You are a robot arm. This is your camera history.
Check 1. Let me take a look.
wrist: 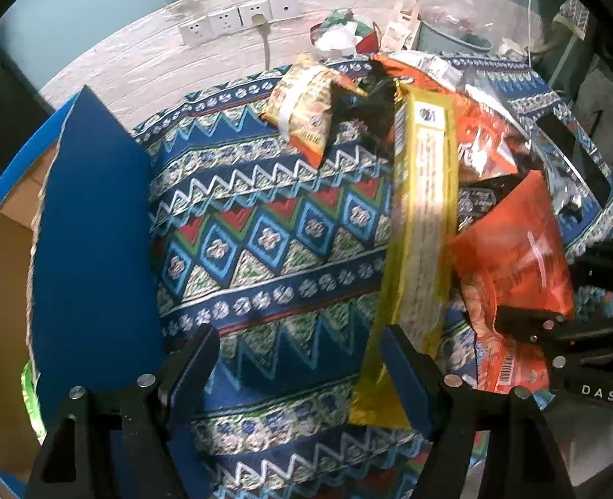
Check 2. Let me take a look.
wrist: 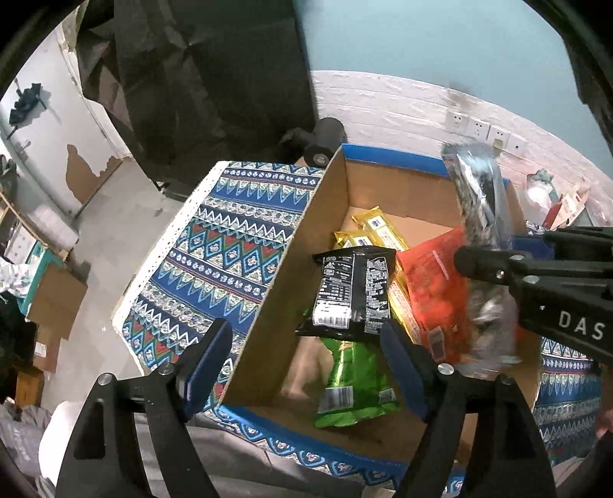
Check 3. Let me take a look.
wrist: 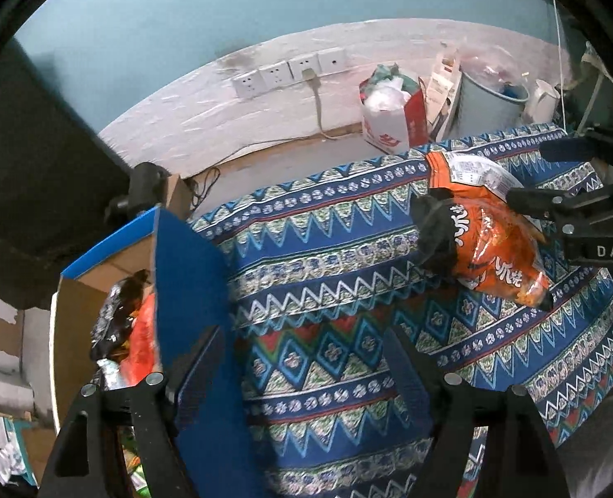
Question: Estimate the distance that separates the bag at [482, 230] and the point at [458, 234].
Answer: About 24 mm

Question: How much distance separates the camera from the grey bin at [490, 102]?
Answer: About 482 mm

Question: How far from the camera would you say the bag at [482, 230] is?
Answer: About 174 mm

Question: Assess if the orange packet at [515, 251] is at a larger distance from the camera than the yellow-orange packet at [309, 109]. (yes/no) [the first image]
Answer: No

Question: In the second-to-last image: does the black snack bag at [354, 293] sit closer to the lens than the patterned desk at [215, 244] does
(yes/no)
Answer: Yes

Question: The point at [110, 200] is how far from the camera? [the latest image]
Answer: About 655 mm

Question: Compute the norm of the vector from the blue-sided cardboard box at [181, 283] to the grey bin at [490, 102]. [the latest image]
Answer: About 822 mm

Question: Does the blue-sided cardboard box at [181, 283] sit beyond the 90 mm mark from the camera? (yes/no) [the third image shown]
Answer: Yes

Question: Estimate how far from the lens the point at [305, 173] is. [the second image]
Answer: About 400 mm

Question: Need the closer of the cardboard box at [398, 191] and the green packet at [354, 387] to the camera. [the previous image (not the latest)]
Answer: The green packet

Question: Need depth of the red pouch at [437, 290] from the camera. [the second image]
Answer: About 194 mm

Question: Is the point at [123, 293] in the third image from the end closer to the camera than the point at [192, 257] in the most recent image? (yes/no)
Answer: Yes

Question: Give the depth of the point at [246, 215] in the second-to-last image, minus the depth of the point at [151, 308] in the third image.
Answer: 186 mm

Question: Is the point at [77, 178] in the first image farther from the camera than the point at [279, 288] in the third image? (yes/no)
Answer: No

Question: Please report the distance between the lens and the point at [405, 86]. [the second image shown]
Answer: About 584 mm

